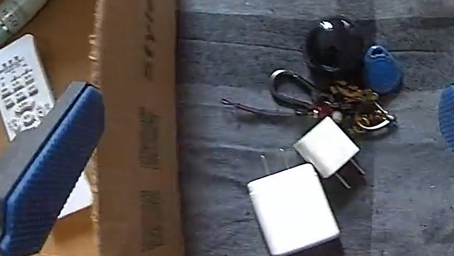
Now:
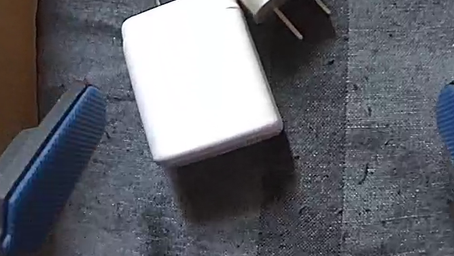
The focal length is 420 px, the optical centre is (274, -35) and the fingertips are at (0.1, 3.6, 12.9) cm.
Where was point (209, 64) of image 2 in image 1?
[303, 206]
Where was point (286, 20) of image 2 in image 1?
[341, 178]
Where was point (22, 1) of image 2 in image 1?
[173, 165]
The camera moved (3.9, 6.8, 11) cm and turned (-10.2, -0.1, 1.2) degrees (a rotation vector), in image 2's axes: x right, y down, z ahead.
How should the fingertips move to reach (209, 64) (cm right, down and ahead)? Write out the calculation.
Same point in image 1: (303, 206)
Lens distortion: too large to triangulate
Depth by eye ≈ 12.4 cm
Right of the camera = (x - centre x) × depth / focal length = (209 - 274) × 12.4 / 420 = -1.9 cm
Down from the camera = (y - centre y) × depth / focal length = (64 - (-35)) × 12.4 / 420 = 2.9 cm
From the fingertips = (right, down, depth) - fingertips = (-1.9, 2.9, 12.4) - (0.1, 3.6, 12.9) = (-2.0, -0.7, -0.5) cm
Between the fingers? maybe
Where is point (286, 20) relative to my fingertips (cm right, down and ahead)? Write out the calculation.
Same point in image 1: (341, 178)
Lens distortion: too large to triangulate
Depth by eye ≈ 14.1 cm
Right of the camera = (x - centre x) × depth / focal length = (286 - 274) × 14.1 / 420 = 0.4 cm
Down from the camera = (y - centre y) × depth / focal length = (20 - (-35)) × 14.1 / 420 = 1.8 cm
From the fingertips = (right, down, depth) - fingertips = (0.4, 1.8, 14.1) - (0.1, 3.6, 12.9) = (0.3, -1.8, 1.2) cm
Between the fingers? no
